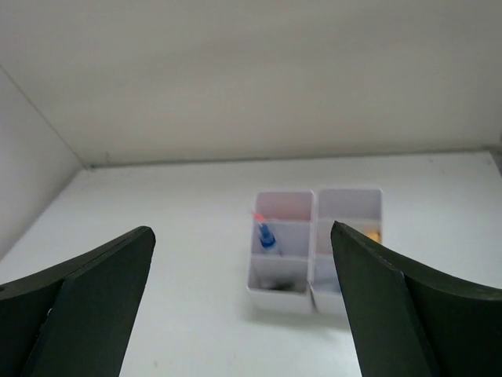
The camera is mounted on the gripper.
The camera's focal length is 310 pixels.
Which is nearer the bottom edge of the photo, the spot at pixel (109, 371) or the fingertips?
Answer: the spot at pixel (109, 371)
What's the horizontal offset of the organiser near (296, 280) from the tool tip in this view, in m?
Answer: 0.076 m right
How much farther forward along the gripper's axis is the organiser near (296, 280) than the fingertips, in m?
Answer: 0.124 m
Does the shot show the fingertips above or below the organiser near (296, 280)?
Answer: above
